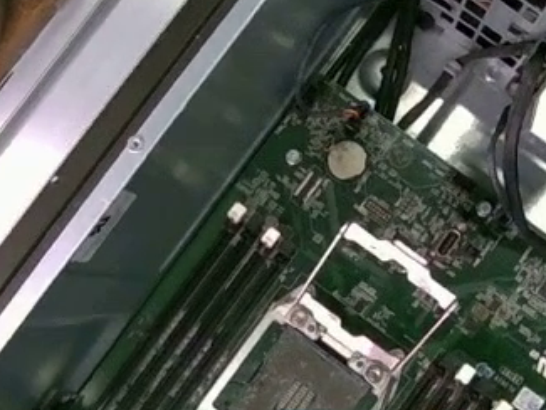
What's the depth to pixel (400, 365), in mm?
Roughly 318 mm from the viewpoint.
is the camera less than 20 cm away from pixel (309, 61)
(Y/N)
N
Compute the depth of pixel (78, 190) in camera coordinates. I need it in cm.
Its depth is about 19.7 cm.
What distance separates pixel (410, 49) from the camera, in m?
0.354 m, roughly.
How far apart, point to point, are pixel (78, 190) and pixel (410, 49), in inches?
Just about 8.6 in.
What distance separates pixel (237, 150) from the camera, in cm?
Depth: 31.9 cm.
